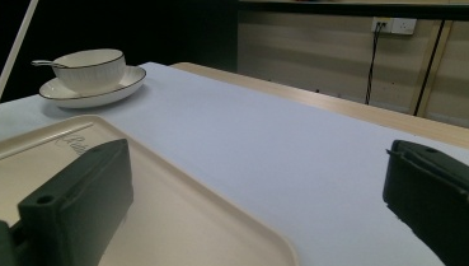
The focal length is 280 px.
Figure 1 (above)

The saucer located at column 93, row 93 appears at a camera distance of 17.8 inches.
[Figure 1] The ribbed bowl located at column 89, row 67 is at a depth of 16.7 inches.
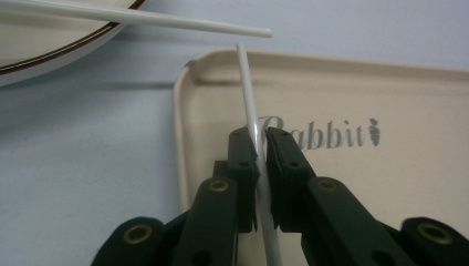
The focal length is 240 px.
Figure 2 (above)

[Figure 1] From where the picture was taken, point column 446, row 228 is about 2.6 inches away.
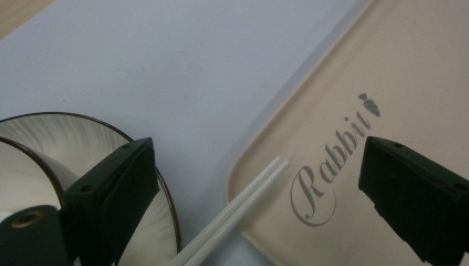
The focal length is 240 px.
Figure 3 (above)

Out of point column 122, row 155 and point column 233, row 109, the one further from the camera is point column 233, row 109.
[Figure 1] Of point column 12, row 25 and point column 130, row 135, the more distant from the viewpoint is point column 12, row 25.
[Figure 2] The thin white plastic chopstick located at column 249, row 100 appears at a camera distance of 4.1 inches.
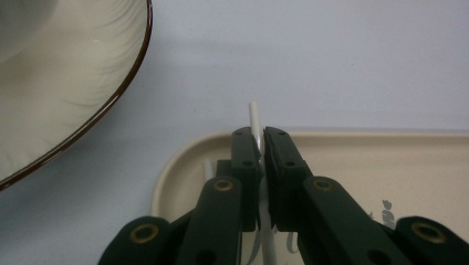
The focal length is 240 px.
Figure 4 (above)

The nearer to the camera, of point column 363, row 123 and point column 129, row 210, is point column 129, row 210.
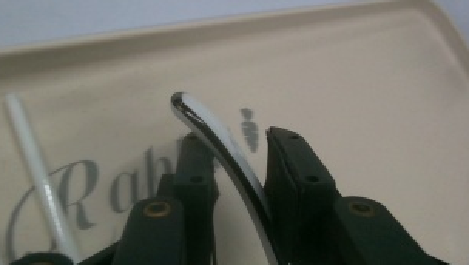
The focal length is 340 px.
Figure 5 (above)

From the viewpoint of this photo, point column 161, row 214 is 2.6 inches away.
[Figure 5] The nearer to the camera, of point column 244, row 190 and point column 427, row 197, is point column 244, row 190.
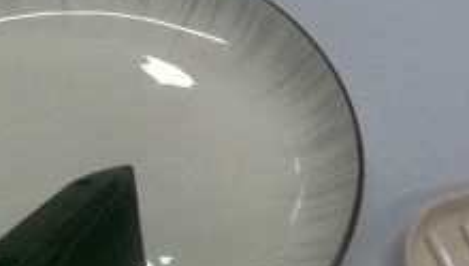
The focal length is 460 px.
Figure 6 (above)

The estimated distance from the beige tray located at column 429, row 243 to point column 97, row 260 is 5.4 inches.
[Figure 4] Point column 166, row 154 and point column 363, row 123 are 5.4 inches apart.
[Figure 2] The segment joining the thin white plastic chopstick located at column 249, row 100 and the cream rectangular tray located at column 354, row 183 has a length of 3.2 inches.
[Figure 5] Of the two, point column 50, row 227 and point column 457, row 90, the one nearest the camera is point column 50, row 227.
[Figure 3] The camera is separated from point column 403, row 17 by 7.9 inches.
